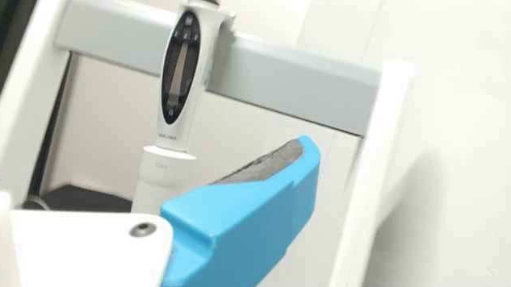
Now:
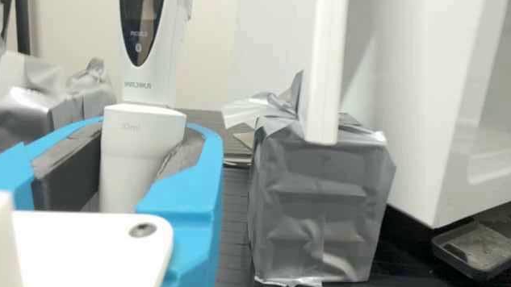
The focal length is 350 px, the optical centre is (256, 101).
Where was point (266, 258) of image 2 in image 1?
out of view
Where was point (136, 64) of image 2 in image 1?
moved
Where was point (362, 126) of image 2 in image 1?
out of view
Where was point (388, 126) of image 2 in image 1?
out of view
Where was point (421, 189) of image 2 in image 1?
out of view
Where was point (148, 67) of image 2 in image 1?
moved
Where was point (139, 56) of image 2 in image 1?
moved
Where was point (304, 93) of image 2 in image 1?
out of view
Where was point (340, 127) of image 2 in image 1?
out of view
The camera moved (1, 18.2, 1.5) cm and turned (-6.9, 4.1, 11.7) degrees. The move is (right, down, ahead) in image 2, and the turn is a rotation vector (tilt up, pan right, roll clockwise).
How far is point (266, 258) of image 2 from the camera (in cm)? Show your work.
Same point in image 1: out of view, so can't triangulate
Depth by eye ≈ 25.8 cm
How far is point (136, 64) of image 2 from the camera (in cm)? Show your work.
Same point in image 1: it moved, so can't triangulate
Depth by eye ≈ 11.3 cm
